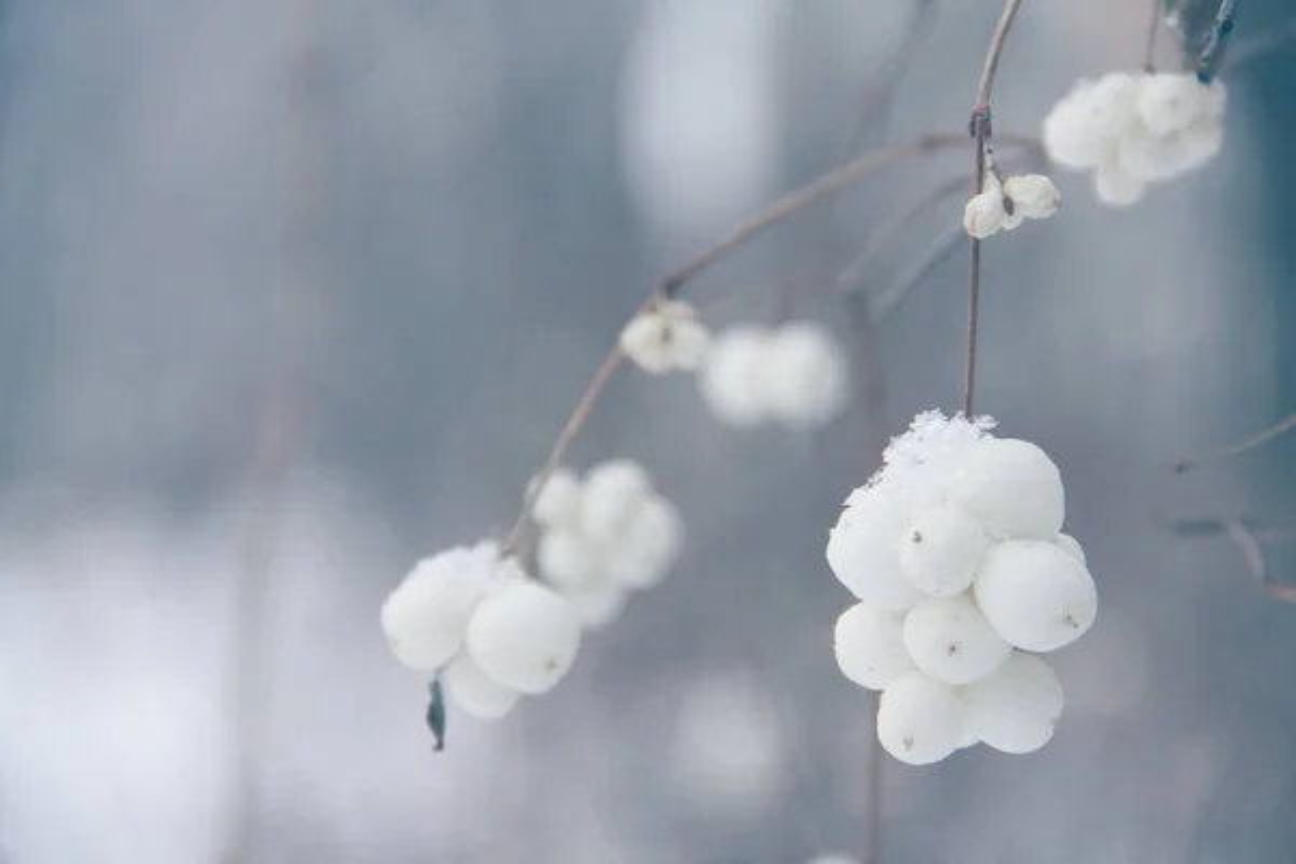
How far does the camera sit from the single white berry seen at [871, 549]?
Roughly 16.1 centimetres from the viewpoint.
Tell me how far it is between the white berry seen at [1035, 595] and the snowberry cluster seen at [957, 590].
About 0.7 centimetres, straight-line.
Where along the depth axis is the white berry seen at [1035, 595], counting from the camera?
Estimated at 15.4 centimetres.
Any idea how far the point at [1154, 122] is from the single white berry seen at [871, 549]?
Estimated: 7.4 centimetres.
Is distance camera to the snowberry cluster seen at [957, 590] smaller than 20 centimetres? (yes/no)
yes
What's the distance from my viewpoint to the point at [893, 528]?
That's 16.1 centimetres.
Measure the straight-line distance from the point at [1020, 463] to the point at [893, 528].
That's roughly 1.3 centimetres.
